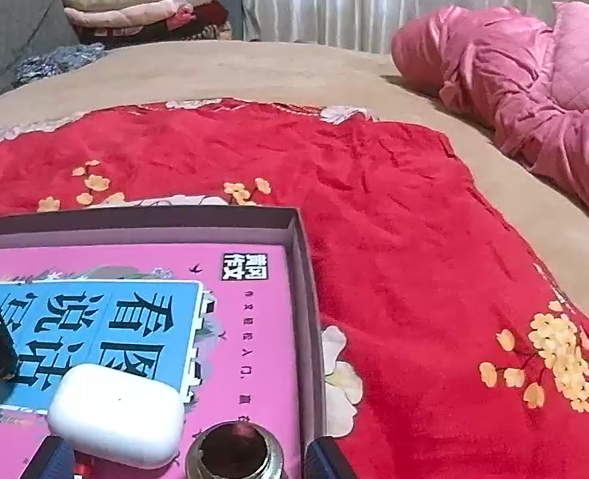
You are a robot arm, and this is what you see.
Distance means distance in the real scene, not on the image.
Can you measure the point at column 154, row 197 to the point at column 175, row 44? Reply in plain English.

Looks like 136.4 cm.

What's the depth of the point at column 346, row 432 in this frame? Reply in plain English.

18.7 cm or so.

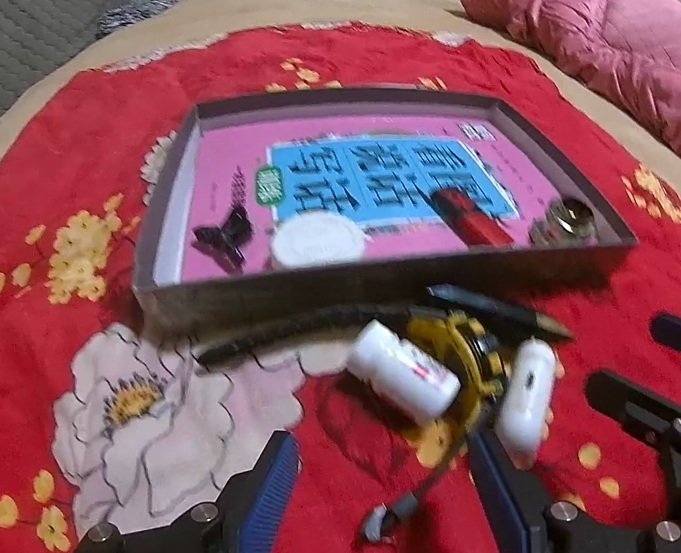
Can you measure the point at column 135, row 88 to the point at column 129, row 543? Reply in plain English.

Looks like 51.0 cm.

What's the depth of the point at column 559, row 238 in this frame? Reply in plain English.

20.9 cm or so.

